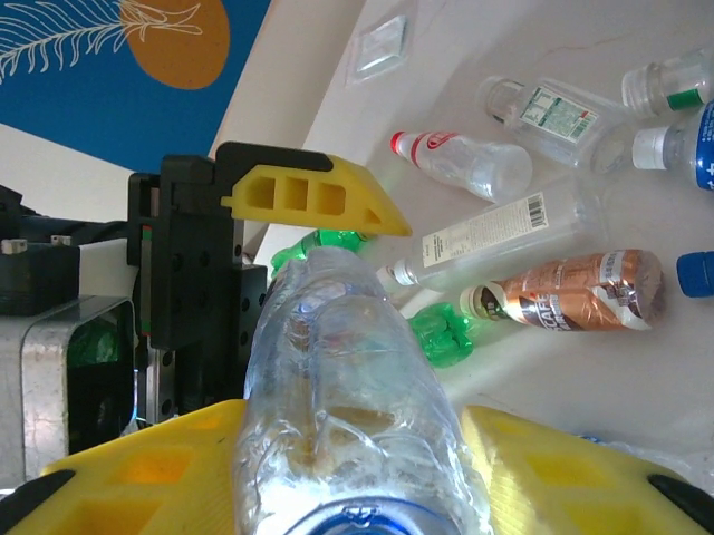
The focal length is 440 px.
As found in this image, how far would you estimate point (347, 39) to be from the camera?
0.79 m

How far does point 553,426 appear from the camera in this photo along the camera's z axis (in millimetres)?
363

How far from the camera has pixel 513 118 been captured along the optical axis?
403 millimetres

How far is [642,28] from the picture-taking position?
1.273ft

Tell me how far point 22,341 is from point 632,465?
12.4 cm

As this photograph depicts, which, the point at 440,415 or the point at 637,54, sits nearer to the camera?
the point at 440,415

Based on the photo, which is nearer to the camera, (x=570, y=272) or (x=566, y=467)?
(x=566, y=467)

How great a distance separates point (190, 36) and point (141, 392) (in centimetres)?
65.9

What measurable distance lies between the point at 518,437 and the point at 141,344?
143mm

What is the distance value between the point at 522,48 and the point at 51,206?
0.67 meters

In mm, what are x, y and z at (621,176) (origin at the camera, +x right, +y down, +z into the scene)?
(226, -77, 368)

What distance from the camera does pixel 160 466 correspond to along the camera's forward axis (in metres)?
0.07

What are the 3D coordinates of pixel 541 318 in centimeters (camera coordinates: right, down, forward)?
(14.8, 4.0, 34.6)

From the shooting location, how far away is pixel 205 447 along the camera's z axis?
7.1cm

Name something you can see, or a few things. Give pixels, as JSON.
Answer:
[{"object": "crumpled clear plastic bottle", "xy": [336, 357]}]

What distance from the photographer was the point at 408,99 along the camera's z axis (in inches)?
23.53

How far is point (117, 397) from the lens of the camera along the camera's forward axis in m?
0.14

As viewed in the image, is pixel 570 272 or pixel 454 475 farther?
pixel 570 272
